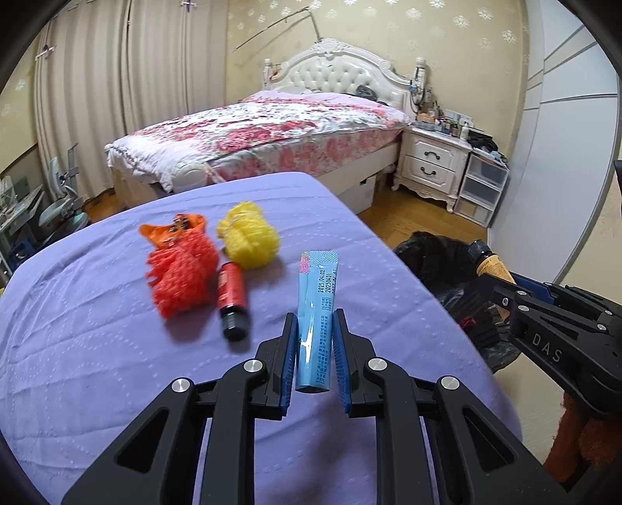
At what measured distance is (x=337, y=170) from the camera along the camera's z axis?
108.7 centimetres

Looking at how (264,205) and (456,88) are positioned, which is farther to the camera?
(456,88)

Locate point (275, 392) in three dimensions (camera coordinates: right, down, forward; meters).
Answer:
(-0.013, 0.043, 0.070)

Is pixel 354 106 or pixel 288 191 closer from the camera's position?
pixel 288 191

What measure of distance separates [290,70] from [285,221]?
2.744m

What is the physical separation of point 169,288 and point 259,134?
2.319 ft

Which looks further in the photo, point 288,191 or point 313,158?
point 313,158

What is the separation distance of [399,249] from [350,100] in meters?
1.700

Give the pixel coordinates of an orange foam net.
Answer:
(181,272)

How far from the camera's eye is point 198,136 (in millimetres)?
702

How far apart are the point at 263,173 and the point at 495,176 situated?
1.644 metres

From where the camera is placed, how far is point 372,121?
118.1 centimetres

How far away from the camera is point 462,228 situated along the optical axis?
148.7cm

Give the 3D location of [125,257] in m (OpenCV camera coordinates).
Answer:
(-0.246, -0.005, 0.239)

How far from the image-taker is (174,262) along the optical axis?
0.569 feet

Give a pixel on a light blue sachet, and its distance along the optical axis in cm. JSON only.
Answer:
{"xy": [316, 307], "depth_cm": 12.3}

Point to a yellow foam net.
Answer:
(249, 233)

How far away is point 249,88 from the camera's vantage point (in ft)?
8.374

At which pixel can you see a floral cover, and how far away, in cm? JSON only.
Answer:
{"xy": [264, 136], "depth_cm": 70.8}

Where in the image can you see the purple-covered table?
(117, 350)

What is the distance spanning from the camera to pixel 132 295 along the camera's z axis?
19.6 centimetres

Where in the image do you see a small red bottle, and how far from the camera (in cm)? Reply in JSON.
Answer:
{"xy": [232, 303], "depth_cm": 17.6}

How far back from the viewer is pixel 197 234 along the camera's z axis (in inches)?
7.48
